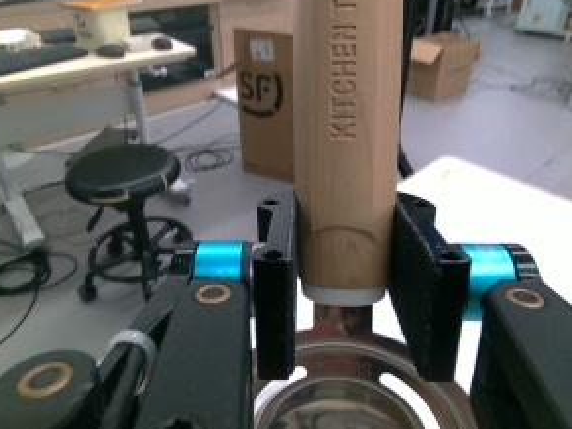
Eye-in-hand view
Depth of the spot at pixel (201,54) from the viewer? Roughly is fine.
2.9 m

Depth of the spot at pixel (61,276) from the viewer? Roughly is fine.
1.5 m

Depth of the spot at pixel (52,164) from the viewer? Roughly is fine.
2.2 m

